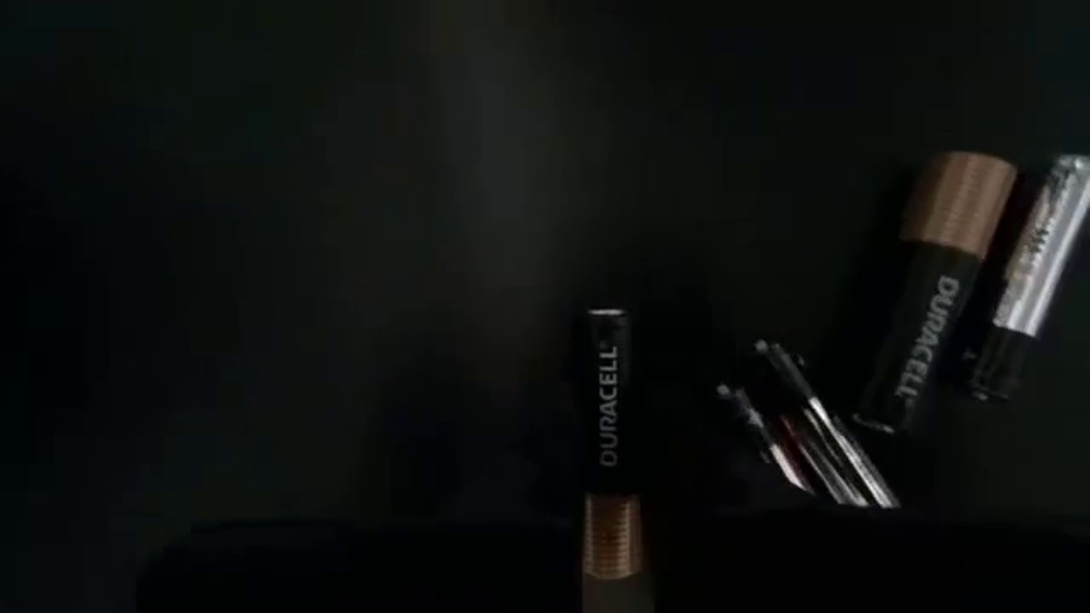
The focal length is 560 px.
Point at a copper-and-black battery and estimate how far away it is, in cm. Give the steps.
Position in the image: (966, 179)
Edges: (872, 428), (975, 154)
Apparent span = √((975 - 872)² + (428 - 154)²) = 293 px
Real span ≈ 4.4 cm
Depth = focal length · real span / apparent span = 560 · 4.4 / 293 = 8.4 cm
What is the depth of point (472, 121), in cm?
9.4
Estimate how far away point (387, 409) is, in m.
0.099
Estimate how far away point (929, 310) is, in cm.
8.4
